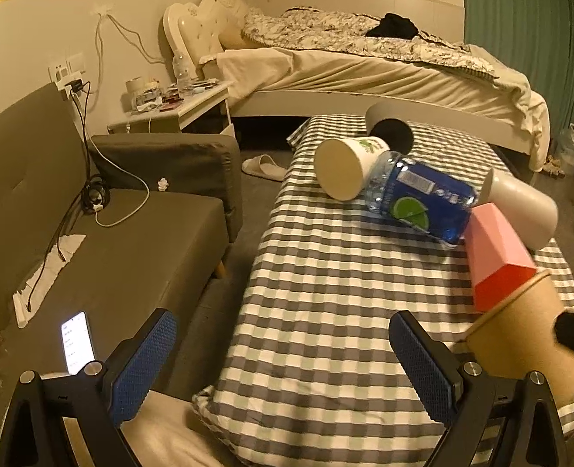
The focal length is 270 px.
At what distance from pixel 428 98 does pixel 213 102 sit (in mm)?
1004

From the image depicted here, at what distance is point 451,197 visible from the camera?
0.210 meters

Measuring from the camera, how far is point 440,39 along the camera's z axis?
132.9 cm

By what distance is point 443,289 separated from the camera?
0.211 meters

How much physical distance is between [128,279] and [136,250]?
0.087 meters

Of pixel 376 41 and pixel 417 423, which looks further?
pixel 376 41

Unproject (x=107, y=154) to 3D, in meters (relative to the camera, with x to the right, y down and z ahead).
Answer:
(-0.579, -0.257, 0.703)

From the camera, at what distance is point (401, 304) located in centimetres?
20.5

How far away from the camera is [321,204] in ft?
0.999

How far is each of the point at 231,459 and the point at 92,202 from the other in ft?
2.699

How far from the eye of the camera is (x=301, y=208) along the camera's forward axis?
301mm

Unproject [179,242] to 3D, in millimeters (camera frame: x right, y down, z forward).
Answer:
(-243, 19, 576)

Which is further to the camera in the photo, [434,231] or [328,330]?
[434,231]

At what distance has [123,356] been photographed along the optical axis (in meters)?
0.070

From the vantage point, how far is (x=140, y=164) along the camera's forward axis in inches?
27.96

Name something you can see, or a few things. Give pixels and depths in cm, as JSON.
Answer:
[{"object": "bed", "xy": [379, 64], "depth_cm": 101.1}, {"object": "white paper cup", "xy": [348, 165], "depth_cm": 27.2}, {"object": "sofa", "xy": [73, 222], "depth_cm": 64.2}, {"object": "lit phone", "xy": [76, 342], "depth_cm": 36.8}, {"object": "grey cup", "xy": [392, 126], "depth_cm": 34.2}]

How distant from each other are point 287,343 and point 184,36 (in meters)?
1.505

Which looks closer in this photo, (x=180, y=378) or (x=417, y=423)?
(x=417, y=423)
